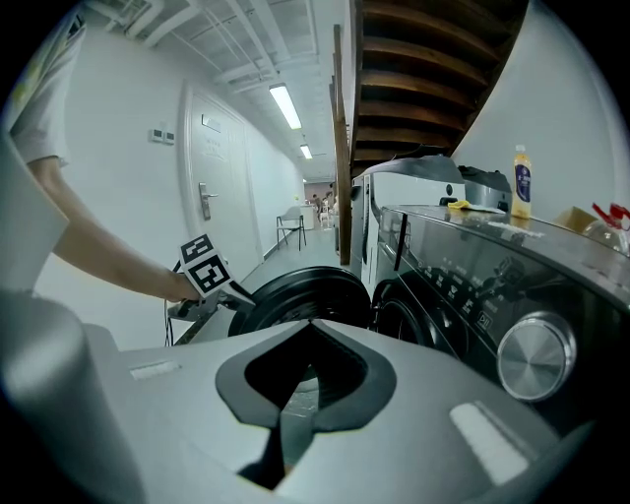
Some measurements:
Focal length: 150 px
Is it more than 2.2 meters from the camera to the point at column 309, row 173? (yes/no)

yes

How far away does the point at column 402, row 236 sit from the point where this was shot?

0.28 meters

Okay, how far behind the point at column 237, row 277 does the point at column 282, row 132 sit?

1.07 meters

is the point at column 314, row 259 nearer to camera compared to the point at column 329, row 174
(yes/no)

yes

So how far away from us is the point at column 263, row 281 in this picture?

1.71 meters

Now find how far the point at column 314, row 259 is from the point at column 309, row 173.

2.75 meters

